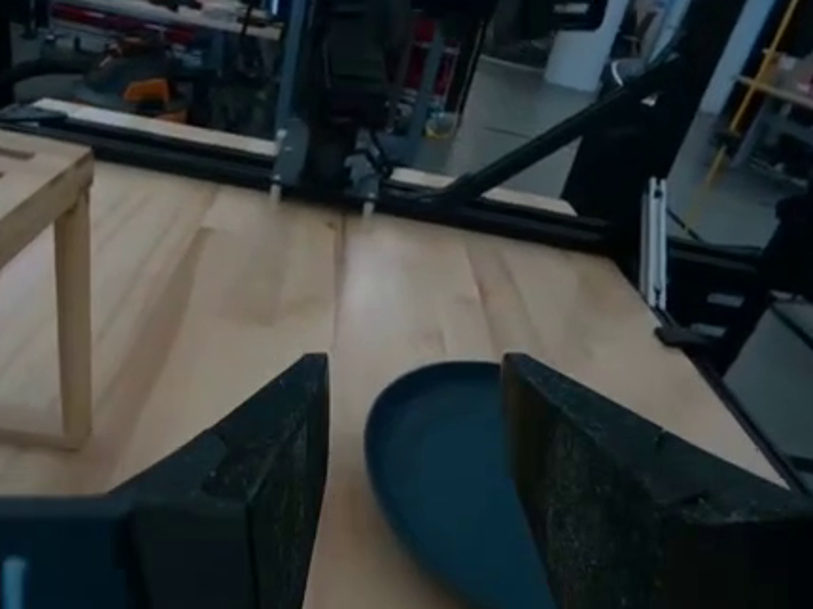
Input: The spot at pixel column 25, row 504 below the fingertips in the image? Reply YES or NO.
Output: YES.
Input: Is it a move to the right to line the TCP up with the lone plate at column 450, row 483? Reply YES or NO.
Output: YES
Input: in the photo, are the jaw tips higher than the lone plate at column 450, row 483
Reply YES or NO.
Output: YES.
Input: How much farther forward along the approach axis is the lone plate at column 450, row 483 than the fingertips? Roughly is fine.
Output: 8 inches.
